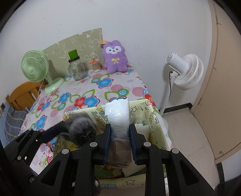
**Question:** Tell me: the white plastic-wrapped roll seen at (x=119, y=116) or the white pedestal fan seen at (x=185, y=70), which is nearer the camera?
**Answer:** the white plastic-wrapped roll

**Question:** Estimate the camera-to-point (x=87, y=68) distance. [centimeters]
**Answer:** approx. 61.1 cm

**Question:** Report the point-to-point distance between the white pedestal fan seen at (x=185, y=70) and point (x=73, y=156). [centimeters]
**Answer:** approx. 68.3 cm

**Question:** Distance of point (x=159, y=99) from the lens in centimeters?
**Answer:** approx. 91.0 cm

